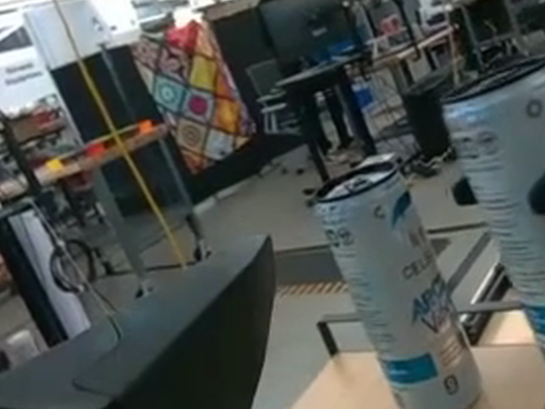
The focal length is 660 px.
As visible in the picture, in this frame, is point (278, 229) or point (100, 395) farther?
point (278, 229)

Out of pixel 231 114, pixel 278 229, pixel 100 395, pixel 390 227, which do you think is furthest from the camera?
pixel 231 114

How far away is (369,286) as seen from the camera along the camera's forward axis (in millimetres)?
387

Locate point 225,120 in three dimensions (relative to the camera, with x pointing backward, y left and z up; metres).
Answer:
(-5.770, 0.378, 0.730)

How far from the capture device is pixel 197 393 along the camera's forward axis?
0.257ft

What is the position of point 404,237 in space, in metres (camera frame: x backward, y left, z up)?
(-0.368, -0.075, -0.019)

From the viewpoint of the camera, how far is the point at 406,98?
174.36 inches

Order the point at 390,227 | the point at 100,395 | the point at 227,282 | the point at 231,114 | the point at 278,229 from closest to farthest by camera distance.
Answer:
1. the point at 100,395
2. the point at 227,282
3. the point at 390,227
4. the point at 278,229
5. the point at 231,114

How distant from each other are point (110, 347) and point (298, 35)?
445.1 cm

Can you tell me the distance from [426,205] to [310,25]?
1486 mm

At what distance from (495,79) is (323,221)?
140 mm

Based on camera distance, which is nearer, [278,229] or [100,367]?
[100,367]

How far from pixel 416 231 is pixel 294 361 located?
2.451 m

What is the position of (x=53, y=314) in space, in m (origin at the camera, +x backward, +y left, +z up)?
(-3.418, 1.021, -0.518)

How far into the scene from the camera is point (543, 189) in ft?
0.880

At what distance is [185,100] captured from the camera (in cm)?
568.1

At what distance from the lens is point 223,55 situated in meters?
5.658

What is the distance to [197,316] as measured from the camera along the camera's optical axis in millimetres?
78

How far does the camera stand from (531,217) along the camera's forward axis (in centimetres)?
27.8

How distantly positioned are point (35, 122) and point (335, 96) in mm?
2182

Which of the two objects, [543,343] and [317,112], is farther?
[317,112]

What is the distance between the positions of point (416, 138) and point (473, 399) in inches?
167.67

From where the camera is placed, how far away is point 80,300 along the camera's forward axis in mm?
3493
